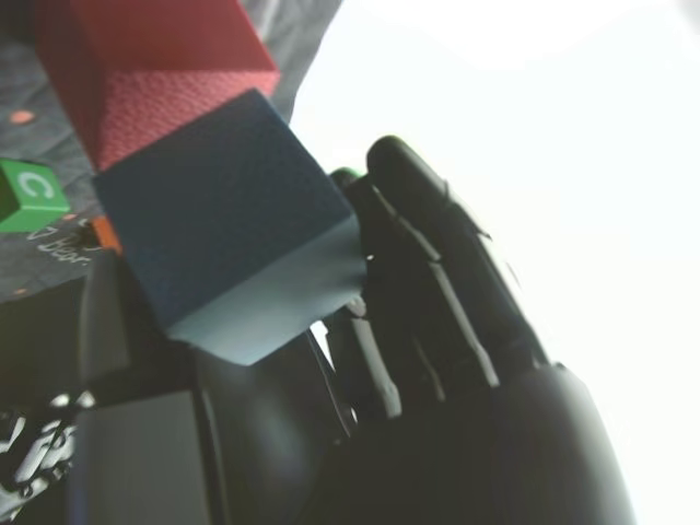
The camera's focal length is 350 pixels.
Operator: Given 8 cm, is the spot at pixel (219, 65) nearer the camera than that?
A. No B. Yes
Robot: A
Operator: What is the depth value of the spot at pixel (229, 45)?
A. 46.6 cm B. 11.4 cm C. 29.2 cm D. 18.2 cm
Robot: B
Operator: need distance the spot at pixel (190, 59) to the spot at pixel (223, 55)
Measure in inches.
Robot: 0.5 in
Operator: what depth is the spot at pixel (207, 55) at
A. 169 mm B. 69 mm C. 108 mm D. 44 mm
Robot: C
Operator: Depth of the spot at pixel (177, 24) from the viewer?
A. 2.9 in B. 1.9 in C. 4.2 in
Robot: C
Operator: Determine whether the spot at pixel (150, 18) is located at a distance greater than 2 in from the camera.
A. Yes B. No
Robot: A
